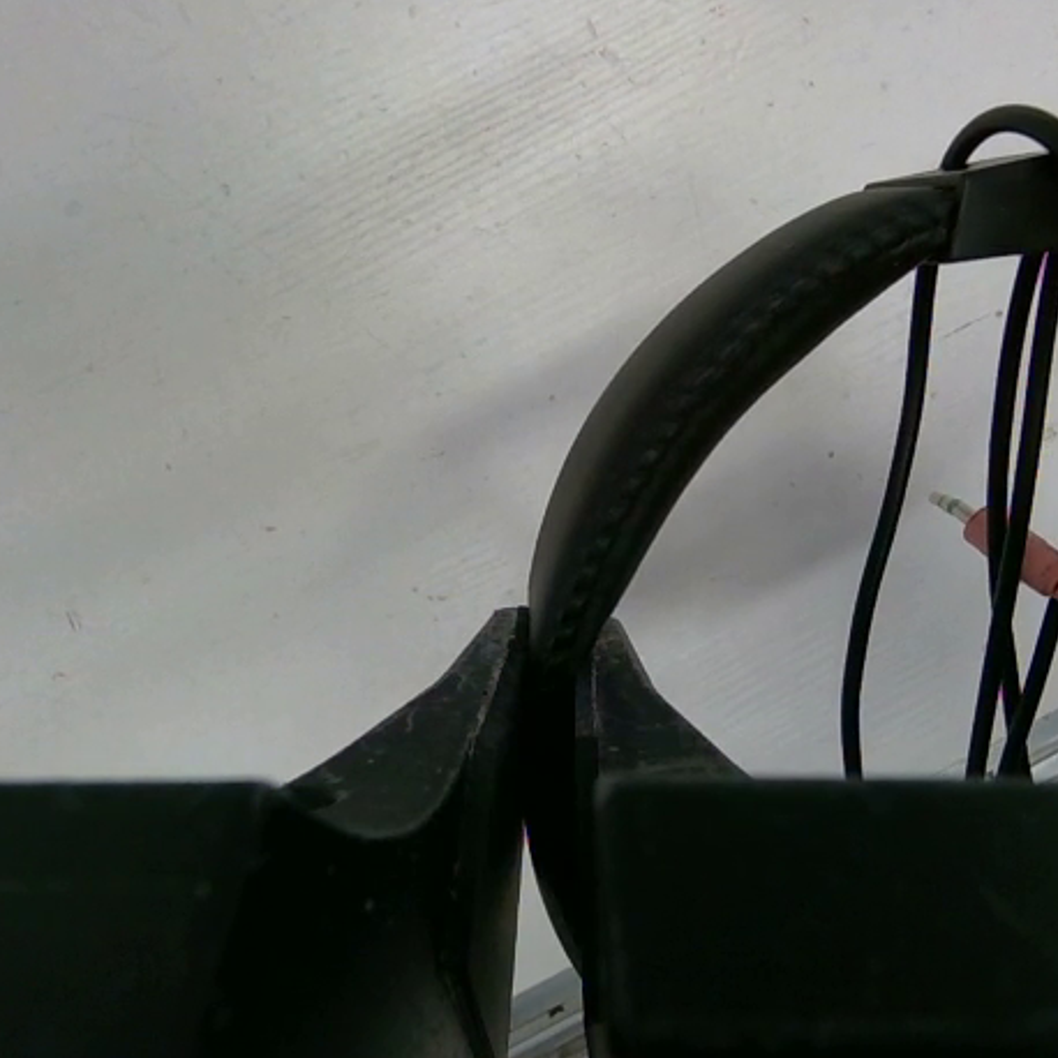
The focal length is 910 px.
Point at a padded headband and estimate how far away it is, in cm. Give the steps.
Position in the image: (714, 326)
Edge pixels: (529, 597), (886, 188)
Apparent size = √((886 - 529)² + (597 - 188)²) = 543 px
Real size ≈ 7.1 cm
Distance from the camera = focal length · real size / apparent size = 910 · 7.1 / 543 = 11.9 cm
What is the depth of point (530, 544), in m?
0.298
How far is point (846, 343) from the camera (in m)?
0.299
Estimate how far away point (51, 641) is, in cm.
27.9
